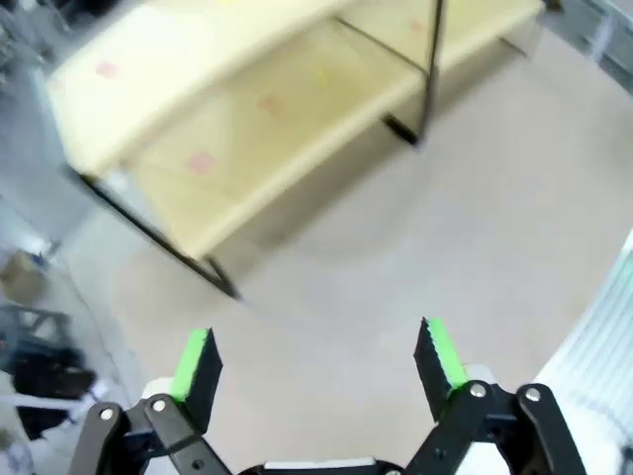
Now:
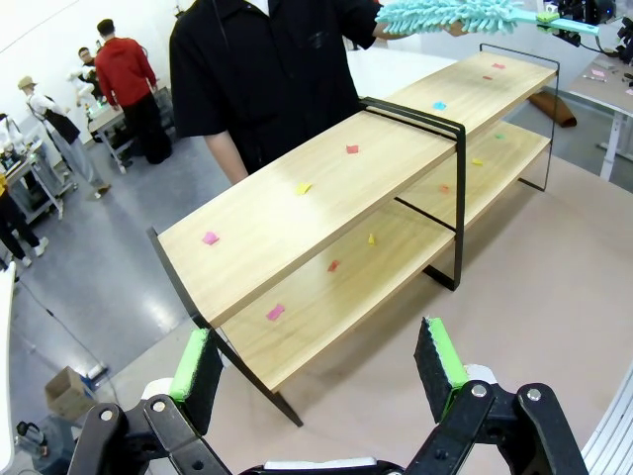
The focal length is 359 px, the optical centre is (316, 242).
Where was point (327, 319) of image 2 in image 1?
[261, 168]
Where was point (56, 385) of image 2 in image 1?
[9, 272]
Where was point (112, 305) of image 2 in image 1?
[57, 174]
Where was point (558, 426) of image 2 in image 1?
on the gripper
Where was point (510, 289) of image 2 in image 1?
[483, 154]
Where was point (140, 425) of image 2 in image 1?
on the gripper
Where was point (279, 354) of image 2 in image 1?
[201, 213]
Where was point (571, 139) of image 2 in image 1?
[556, 23]
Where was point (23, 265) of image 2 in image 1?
out of view
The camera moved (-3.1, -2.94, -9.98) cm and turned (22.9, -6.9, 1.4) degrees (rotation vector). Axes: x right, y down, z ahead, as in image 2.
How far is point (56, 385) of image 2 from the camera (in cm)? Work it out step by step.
Match in image 1: (9, 272)
Lens distortion: too large to triangulate
Depth ≈ 155.8 cm
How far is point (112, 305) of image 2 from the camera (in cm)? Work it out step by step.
Match in image 1: (57, 174)
Lens distortion: too large to triangulate
Depth ≈ 215.6 cm
